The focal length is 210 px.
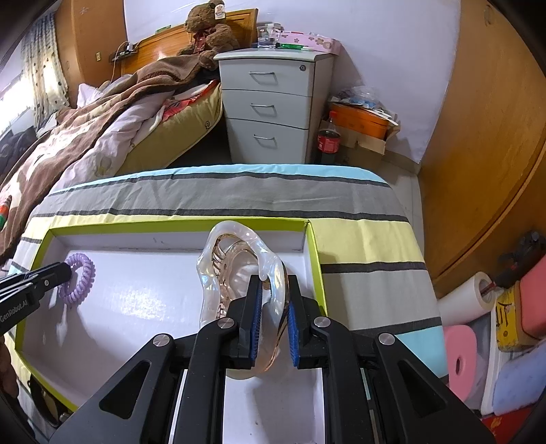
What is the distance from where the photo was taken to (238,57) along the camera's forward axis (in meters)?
0.59

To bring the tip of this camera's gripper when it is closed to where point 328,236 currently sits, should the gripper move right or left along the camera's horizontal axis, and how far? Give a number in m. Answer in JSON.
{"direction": "right", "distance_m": 0.045}

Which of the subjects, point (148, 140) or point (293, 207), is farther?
point (148, 140)

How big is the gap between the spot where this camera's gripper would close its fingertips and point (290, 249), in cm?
3.6

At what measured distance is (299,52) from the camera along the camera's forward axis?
59.1 centimetres

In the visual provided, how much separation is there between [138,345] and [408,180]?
4.327 ft

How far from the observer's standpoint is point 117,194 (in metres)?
0.20

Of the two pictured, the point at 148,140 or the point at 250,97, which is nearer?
the point at 148,140

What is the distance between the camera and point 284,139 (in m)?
0.82

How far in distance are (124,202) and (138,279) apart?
0.352ft

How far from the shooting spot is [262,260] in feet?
0.37

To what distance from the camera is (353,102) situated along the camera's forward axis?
2.747ft

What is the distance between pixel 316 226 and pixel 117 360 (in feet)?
0.64

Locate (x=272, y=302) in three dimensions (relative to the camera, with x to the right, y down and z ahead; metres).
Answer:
(0.000, 0.035, 0.095)

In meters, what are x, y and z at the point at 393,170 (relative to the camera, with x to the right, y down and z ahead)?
(0.717, -0.344, 1.051)

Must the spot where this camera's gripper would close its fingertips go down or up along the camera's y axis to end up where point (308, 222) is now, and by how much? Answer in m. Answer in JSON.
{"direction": "up", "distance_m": 0.041}

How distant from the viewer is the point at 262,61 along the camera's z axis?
1.902 ft

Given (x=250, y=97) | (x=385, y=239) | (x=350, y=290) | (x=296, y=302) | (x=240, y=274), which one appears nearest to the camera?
(x=296, y=302)

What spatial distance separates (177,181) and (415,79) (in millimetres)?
1201

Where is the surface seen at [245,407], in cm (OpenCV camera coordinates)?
(-1.6, 10.7, 9.2)

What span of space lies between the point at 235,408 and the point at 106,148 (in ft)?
2.12

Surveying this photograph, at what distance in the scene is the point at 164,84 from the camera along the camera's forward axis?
1.959ft

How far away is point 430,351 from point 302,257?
0.427 feet

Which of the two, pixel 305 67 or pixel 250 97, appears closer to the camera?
pixel 305 67

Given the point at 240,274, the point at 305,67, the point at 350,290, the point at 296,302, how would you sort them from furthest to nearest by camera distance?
the point at 305,67, the point at 350,290, the point at 240,274, the point at 296,302

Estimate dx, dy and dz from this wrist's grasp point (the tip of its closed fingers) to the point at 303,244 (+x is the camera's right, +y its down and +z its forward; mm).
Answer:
(22, -26, 21)

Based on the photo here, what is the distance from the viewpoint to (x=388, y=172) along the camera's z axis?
1043 mm
